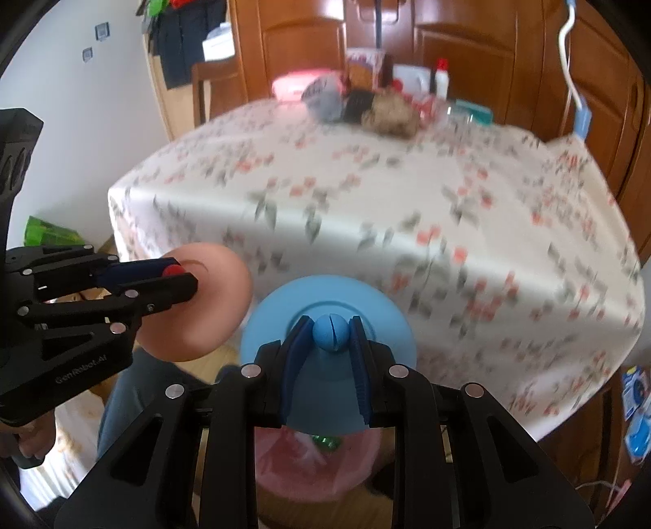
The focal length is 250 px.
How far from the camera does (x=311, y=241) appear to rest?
0.624ft

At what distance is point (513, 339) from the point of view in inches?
6.75

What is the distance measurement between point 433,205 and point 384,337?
125 mm

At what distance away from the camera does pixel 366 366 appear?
0.082 m

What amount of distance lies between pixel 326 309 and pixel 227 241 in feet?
0.498

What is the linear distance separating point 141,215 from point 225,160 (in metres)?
0.155

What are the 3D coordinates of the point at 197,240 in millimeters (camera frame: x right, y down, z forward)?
(-147, -29, 264)

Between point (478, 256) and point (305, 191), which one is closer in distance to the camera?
point (478, 256)

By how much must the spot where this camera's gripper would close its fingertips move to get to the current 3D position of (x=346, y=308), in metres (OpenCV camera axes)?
(0.012, -0.013, 0.007)

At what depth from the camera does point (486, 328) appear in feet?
0.581

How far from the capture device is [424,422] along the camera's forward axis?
53 millimetres

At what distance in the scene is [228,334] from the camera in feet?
0.430

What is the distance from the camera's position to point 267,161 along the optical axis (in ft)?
0.867

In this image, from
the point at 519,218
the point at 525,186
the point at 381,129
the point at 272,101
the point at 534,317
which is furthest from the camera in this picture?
the point at 272,101

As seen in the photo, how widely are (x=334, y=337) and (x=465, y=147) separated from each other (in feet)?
1.087

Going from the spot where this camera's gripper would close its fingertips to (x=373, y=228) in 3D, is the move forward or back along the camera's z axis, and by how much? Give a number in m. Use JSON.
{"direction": "forward", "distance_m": 0.044}

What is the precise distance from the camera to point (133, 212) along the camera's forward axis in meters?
0.300

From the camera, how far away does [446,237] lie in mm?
164

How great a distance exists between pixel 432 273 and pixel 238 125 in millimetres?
434

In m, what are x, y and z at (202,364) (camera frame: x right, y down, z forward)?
(-0.466, 0.379, 0.832)

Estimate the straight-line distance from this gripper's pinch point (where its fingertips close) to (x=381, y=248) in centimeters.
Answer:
7.5

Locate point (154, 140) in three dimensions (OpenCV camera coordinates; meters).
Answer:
(-1.347, -1.001, 1.476)

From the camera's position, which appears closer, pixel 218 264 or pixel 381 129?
pixel 218 264

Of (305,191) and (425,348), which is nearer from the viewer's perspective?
(305,191)

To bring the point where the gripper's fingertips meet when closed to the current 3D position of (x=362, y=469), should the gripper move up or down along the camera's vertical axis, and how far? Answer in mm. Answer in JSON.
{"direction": "down", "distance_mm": 371}

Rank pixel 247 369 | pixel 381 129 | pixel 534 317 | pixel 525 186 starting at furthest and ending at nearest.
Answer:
pixel 381 129, pixel 525 186, pixel 534 317, pixel 247 369

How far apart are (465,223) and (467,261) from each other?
0.041 meters
